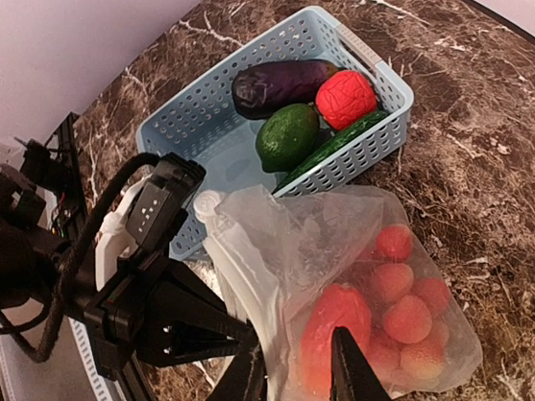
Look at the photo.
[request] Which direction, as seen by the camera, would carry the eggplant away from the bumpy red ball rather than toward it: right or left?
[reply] Left.
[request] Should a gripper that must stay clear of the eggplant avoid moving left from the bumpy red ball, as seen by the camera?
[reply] Yes.
